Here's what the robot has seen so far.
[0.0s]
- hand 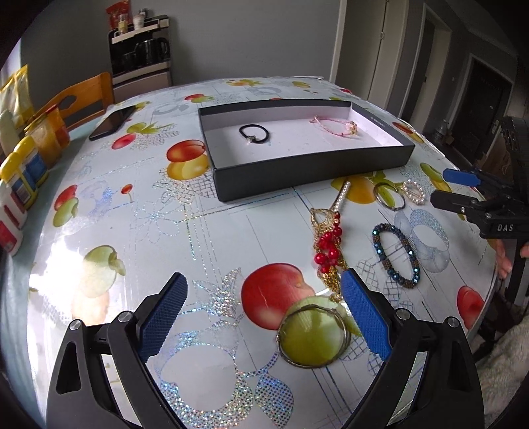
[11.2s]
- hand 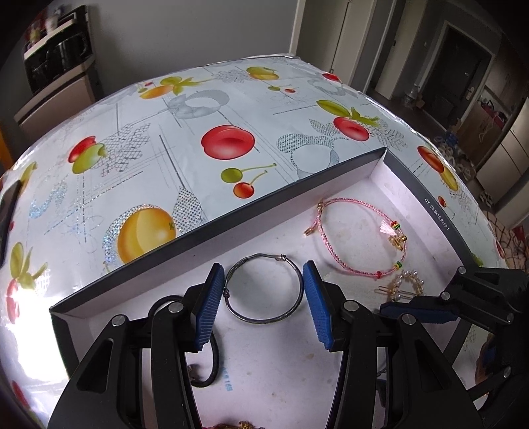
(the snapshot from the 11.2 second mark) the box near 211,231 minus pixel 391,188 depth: -0.065 m
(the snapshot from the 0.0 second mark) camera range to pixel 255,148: 0.258 m
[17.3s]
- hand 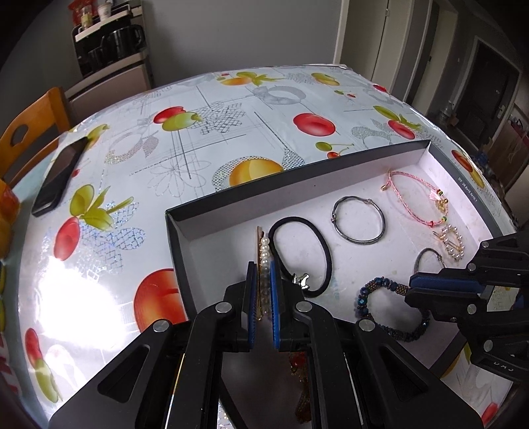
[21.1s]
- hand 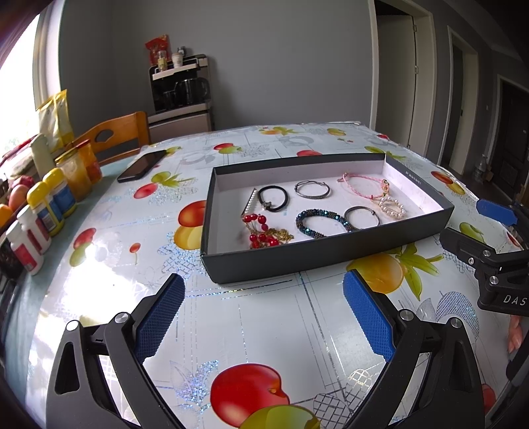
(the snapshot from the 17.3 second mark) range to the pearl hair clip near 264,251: 0.139 m
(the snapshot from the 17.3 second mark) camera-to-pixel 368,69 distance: 1.575 m
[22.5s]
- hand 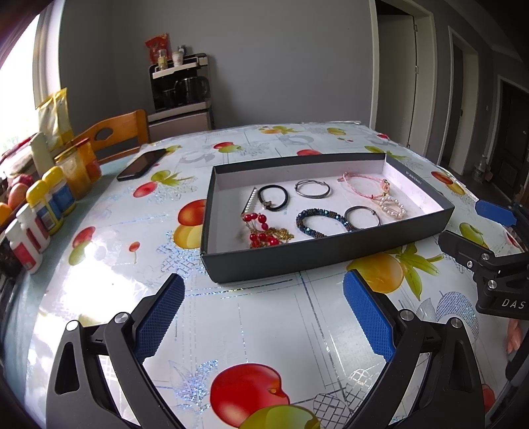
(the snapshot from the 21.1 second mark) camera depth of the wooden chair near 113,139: 0.579 m
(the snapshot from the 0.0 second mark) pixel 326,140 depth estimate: 0.285 m
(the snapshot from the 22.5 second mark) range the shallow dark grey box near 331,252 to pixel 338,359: 0.091 m
